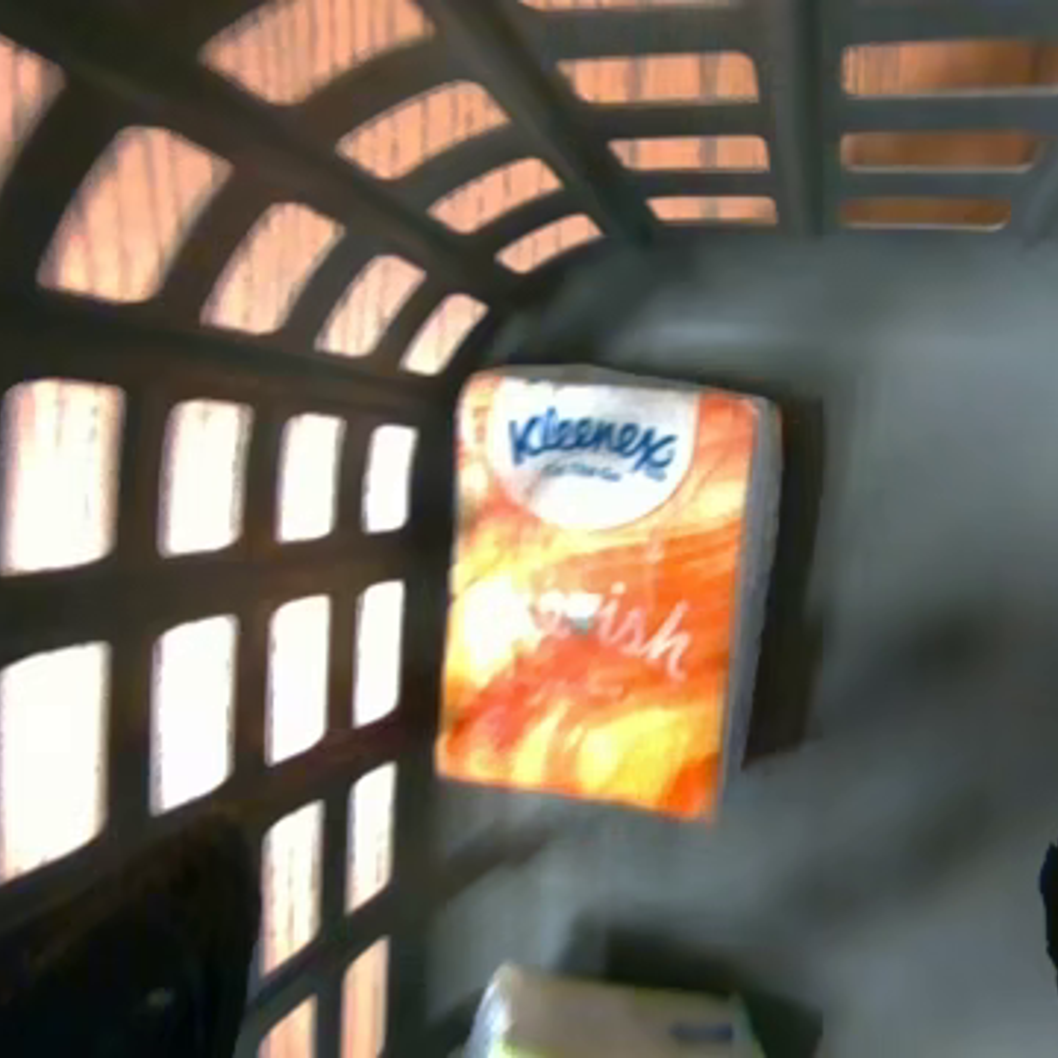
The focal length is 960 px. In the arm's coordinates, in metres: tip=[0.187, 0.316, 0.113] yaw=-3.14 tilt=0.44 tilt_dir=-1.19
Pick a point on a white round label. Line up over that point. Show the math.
White round label: pixel (586, 442)
Where the gripper would land: (702, 712)
Offset right in the picture: about -0.020 m
Offset up in the picture: about 0.045 m
Picture right, in the arm's axes = (cos(yaw), sin(yaw)) = (cos(-3.14), sin(-3.14)) = (-1.000, -0.002)
Picture up, in the arm's axes = (-sin(yaw), cos(yaw)) = (0.002, -1.000)
Move = offset right * picture right + offset up * picture up = -0.020 * (-1.000, -0.002) + 0.045 * (0.002, -1.000) = (0.020, -0.045) m
New position = tip + move = (0.187, 0.316) + (0.020, -0.045) = (0.207, 0.271) m
Length of the move = sqrt(0.020^2 + (-0.045)^2) = 0.049 m
Lined up before the move (within 0.02 m)? 0.049 >= 0.02, so no
